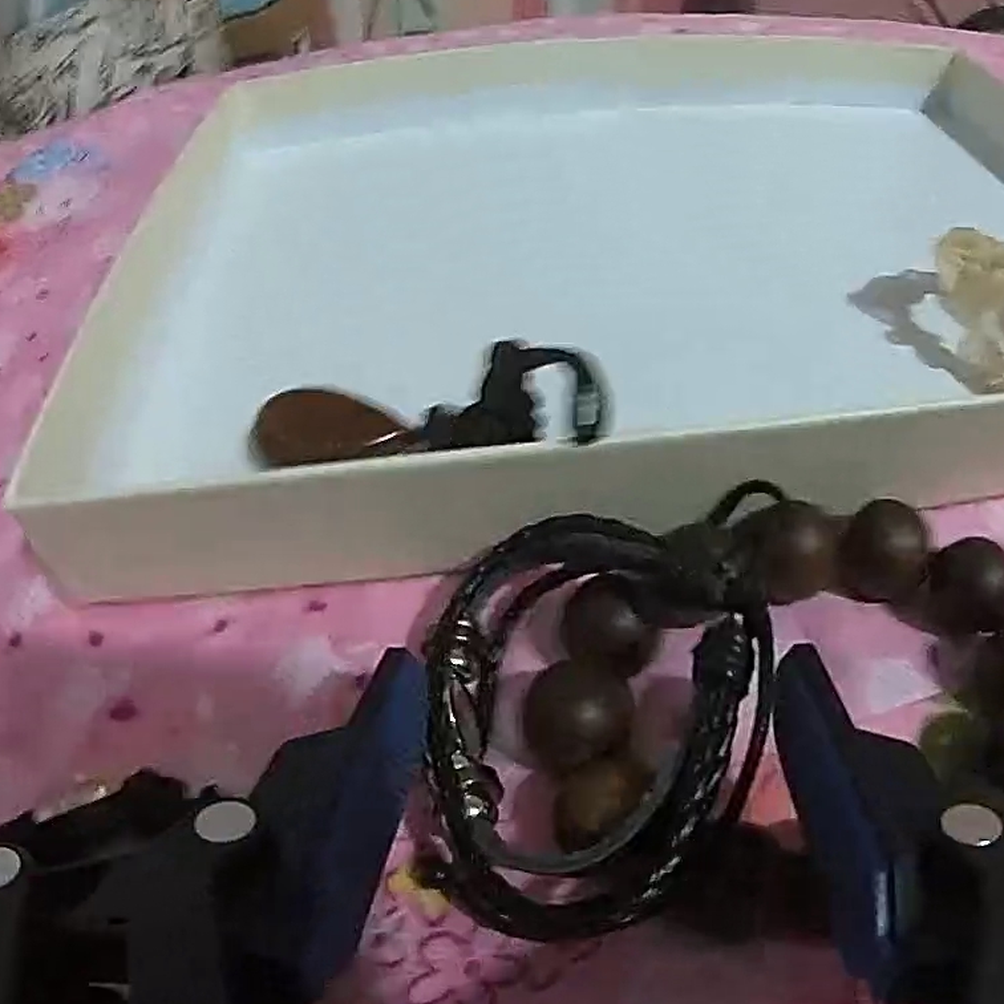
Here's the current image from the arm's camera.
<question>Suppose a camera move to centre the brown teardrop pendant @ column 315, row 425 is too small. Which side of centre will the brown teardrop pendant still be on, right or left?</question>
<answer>Left</answer>
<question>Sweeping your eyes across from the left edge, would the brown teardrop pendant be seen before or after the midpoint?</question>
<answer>Before</answer>
